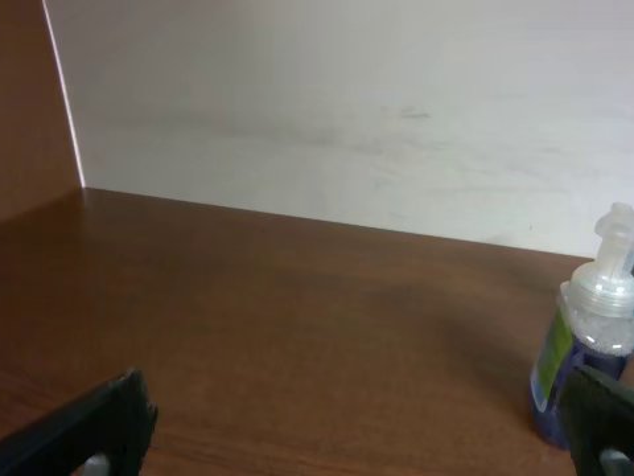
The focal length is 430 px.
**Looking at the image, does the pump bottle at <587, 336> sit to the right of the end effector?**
Yes

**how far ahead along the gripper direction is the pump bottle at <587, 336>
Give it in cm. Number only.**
15.5

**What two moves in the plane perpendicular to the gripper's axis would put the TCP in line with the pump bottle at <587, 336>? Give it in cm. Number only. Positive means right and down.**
(15.1, 11.0)

